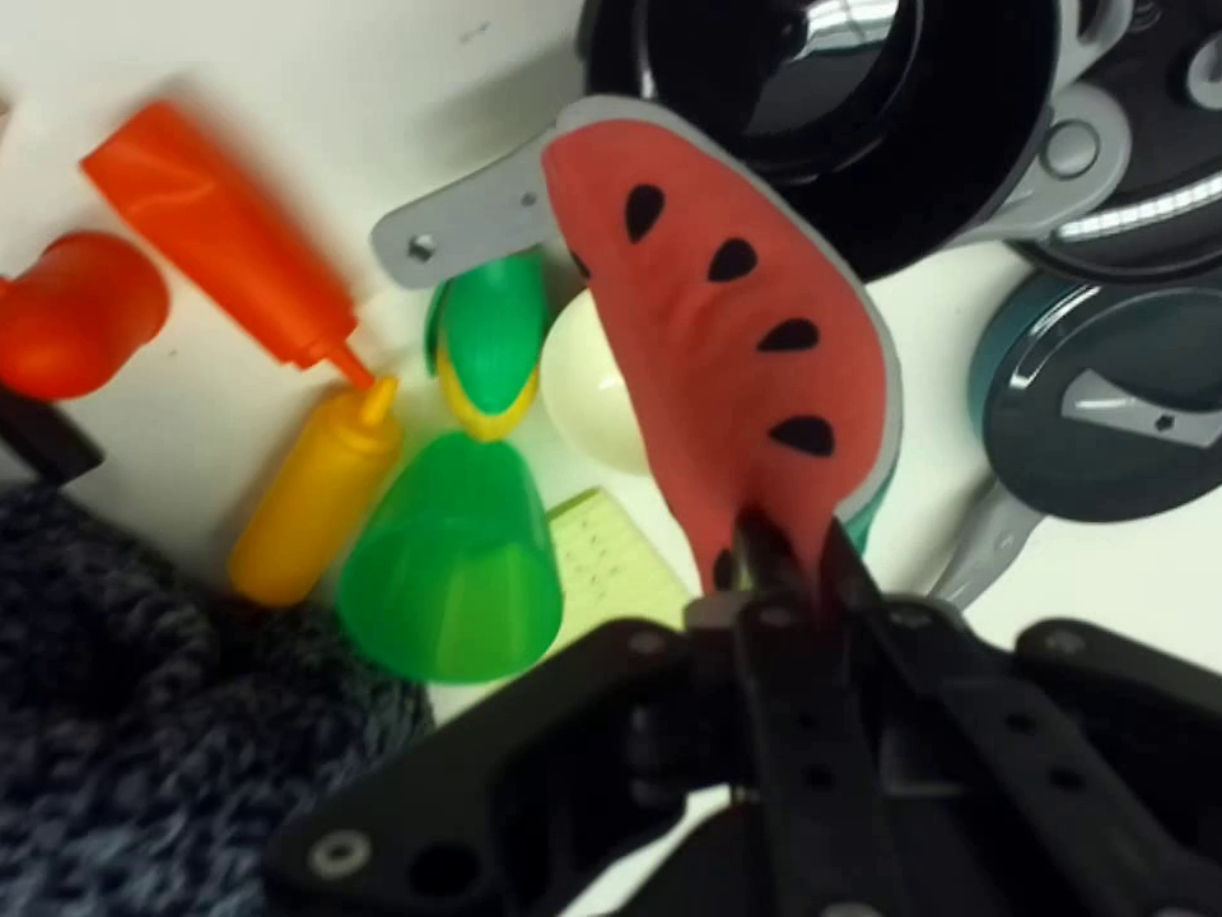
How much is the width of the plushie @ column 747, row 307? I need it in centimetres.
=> 5.1
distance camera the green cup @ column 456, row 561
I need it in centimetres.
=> 38.1
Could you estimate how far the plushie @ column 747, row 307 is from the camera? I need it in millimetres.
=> 182
